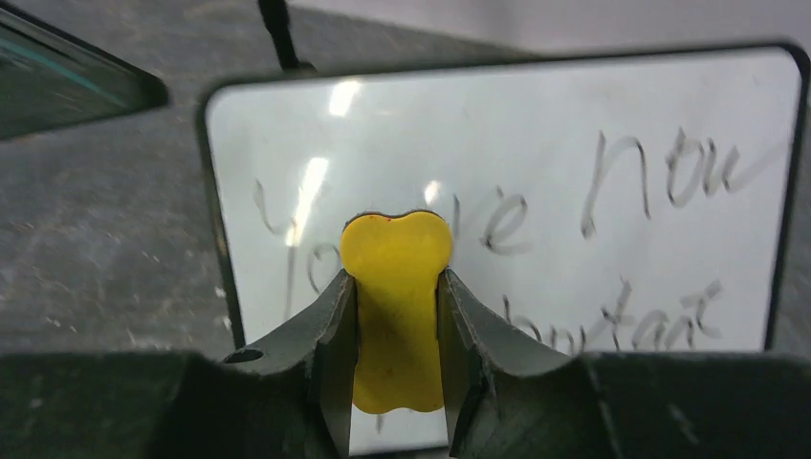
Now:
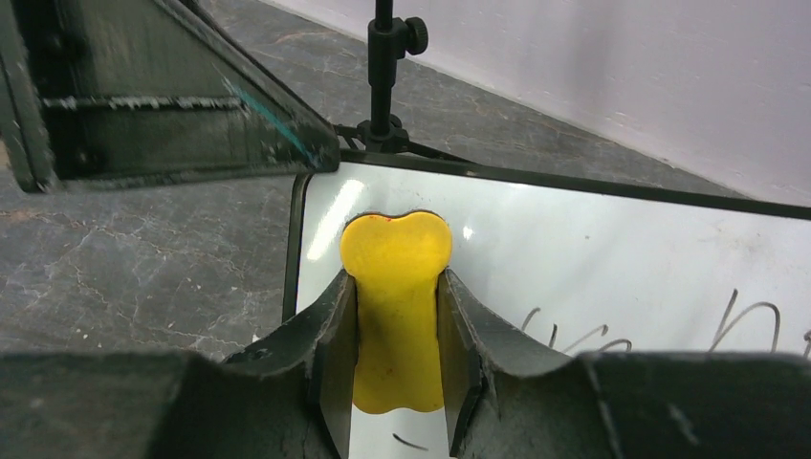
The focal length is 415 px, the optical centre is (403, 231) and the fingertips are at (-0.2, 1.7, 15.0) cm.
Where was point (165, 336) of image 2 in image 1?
[133, 307]
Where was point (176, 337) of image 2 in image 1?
[144, 306]
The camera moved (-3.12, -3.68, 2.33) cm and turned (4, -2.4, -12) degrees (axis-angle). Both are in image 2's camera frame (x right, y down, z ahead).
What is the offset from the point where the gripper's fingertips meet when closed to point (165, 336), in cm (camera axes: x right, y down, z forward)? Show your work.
In image 1: (133, 307)
Lens distortion: small
With the camera's turn undone = (133, 307) rotated by (-4, 2.4, 12) degrees = (142, 279)
Disparity in y = 279 − 336 = -57 px
Pixels from centre = 279 − 231 = 48 px
Depth = (focal length × move down − pixels from centre × move ahead) ÷ disparity = (415 × (-3.68) − 48 × 2.33) ÷ (-57) = (-1527.2 − 111.84) ÷ (-57) = -1639.04 ÷ (-57) = 28.8 cm
Right of the camera ≈ -16.7 cm
Down from the camera ≈ 7.4 cm
Offset = (right, down, depth) − fingertips = (-16.7, 7.4, 28.8) − (-0.2, 1.7, 15.0) = (-16.5, 5.7, 13.8) cm
Would the fingertips close on that exact spot? no
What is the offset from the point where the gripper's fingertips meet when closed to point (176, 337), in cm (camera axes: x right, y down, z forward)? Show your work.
In image 1: (144, 306)
Lens distortion: small
With the camera's turn undone = (144, 306) rotated by (-4, 2.4, 12) degrees = (152, 281)
Disparity in y = 281 − 337 = -56 px
Pixels from centre = 281 − 231 = 50 px
Depth = (focal length × move down − pixels from centre × move ahead) ÷ disparity = (415 × (-3.68) − 50 × 2.33) ÷ (-56) = (-1527.2 − 116.5) ÷ (-56) = -1643.7 ÷ (-56) = 29.4 cm
Right of the camera ≈ -16.2 cm
Down from the camera ≈ 7.6 cm
Offset = (right, down, depth) − fingertips = (-16.2, 7.6, 29.4) − (-0.2, 1.7, 15.0) = (-16.0, 5.9, 14.4) cm
Would the fingertips close on that exact spot? no
